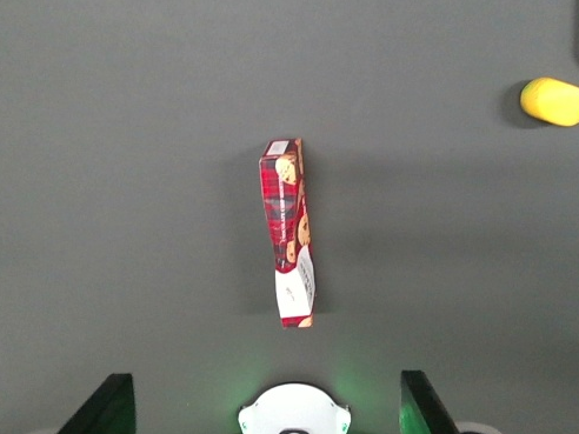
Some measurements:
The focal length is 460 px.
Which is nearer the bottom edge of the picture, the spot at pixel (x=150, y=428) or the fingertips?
The spot at pixel (x=150, y=428) is nearer the bottom of the picture than the fingertips.
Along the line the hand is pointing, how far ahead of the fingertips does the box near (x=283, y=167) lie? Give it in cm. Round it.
About 37 centimeters along the axis.
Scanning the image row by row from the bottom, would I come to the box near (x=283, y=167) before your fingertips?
No.
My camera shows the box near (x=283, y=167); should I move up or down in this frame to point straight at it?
Up.
